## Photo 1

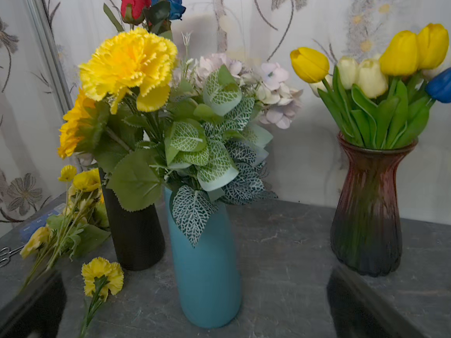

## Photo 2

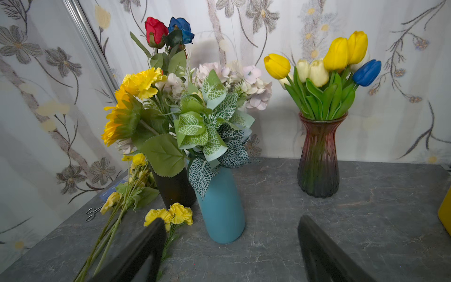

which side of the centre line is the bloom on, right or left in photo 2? Right
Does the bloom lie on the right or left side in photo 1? Right
